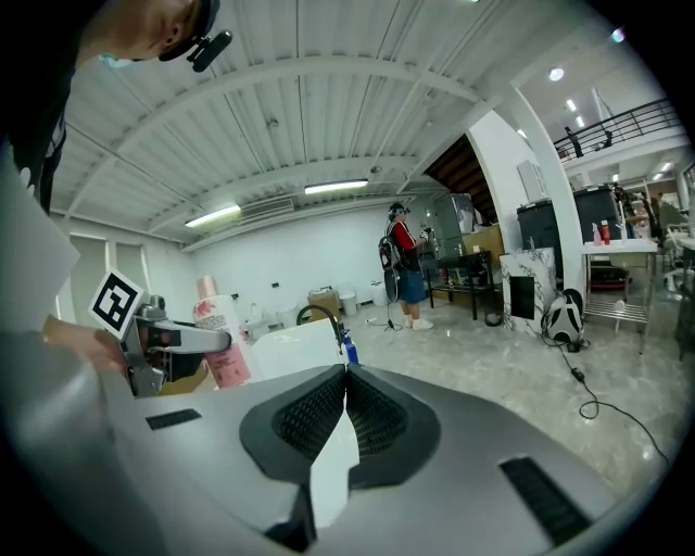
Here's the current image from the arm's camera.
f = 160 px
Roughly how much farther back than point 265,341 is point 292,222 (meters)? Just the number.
2.48
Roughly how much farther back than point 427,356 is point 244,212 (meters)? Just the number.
1.48
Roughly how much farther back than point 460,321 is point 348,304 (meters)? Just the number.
1.71
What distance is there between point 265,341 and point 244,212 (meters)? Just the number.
2.92
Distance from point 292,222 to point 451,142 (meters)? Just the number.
3.62
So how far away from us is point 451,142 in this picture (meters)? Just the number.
1.95
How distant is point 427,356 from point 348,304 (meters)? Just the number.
2.30
